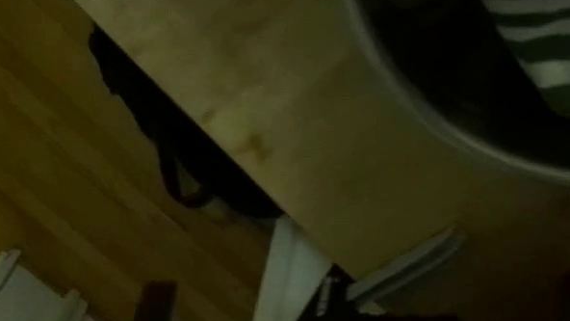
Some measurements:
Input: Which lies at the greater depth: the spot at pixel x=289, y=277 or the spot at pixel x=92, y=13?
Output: The spot at pixel x=289, y=277
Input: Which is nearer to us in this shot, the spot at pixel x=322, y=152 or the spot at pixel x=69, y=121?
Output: The spot at pixel x=322, y=152
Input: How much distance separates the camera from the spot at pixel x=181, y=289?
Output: 174.7 cm
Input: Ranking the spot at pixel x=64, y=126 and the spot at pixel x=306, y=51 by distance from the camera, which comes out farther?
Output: The spot at pixel x=64, y=126
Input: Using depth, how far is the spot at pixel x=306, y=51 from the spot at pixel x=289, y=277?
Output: 60.7 cm
